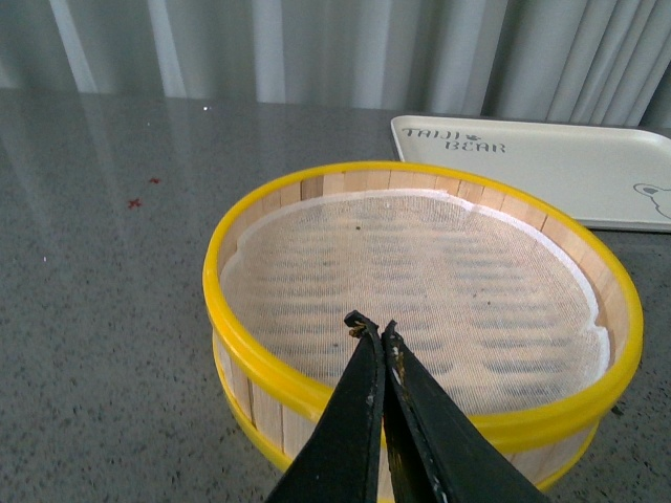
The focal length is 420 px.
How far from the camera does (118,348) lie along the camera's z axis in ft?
0.778

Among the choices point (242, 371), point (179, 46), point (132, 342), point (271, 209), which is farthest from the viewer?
point (179, 46)

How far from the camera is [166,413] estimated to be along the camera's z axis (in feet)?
0.674

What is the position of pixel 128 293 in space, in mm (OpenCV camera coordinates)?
(-137, 24, 276)

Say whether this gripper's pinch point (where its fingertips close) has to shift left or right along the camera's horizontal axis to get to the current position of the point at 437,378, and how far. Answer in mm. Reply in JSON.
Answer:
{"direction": "right", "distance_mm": 39}

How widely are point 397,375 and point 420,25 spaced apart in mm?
628

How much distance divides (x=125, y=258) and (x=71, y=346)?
87mm

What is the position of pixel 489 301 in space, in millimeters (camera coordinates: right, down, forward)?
(91, 26, 246)

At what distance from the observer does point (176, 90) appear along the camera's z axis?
627mm

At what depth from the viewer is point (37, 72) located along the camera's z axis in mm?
630

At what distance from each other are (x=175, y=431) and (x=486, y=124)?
1.945 feet

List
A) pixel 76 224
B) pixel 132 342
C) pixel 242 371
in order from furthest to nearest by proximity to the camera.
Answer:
1. pixel 76 224
2. pixel 132 342
3. pixel 242 371

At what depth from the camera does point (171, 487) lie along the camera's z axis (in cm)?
17.7

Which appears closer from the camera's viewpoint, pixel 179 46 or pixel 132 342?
pixel 132 342

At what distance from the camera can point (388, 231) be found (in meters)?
0.304

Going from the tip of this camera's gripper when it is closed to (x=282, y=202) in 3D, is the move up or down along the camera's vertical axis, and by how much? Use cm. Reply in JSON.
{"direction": "up", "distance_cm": 5.9}

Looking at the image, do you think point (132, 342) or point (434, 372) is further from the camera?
point (132, 342)

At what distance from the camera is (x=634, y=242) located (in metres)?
0.371

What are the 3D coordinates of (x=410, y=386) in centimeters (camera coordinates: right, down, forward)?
(1.4, 2.4, 7.8)

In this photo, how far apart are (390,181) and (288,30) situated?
383mm

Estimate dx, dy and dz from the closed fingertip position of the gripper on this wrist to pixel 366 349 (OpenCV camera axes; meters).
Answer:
(-0.002, -0.002, -0.012)

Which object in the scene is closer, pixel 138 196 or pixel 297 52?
pixel 138 196

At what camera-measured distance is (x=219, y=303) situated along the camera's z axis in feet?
0.579

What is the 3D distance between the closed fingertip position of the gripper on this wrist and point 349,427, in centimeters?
3.5

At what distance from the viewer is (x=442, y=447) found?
6.4 centimetres

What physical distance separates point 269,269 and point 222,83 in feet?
1.648

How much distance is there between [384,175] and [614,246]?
22.1 cm
